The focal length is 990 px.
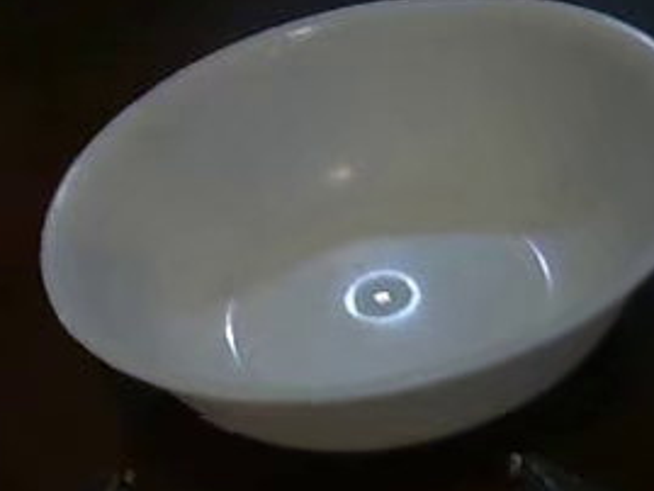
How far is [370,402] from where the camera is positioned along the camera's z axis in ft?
0.609

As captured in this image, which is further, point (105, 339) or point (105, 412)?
point (105, 412)

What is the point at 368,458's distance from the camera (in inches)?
9.10

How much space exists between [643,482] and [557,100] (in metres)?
0.100

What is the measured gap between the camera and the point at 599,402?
231mm

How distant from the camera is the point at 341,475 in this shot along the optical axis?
0.751 ft

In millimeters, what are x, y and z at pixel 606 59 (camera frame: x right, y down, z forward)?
(66, -43, 251)

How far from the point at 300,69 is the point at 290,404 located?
122mm

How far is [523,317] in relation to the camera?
24.4 cm

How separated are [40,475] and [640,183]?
0.162 meters

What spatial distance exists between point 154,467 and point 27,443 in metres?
0.040

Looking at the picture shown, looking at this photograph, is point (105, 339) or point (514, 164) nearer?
point (105, 339)

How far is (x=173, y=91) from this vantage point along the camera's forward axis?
268 mm

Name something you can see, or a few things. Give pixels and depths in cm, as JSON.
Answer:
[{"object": "white bowl", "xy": [380, 219], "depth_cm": 28.4}]

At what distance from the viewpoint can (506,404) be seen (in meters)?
0.211

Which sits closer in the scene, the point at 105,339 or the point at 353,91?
the point at 105,339

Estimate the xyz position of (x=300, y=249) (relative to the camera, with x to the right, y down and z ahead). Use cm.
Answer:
(-0.8, 0.2, 28.2)

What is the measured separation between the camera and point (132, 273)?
0.251 m
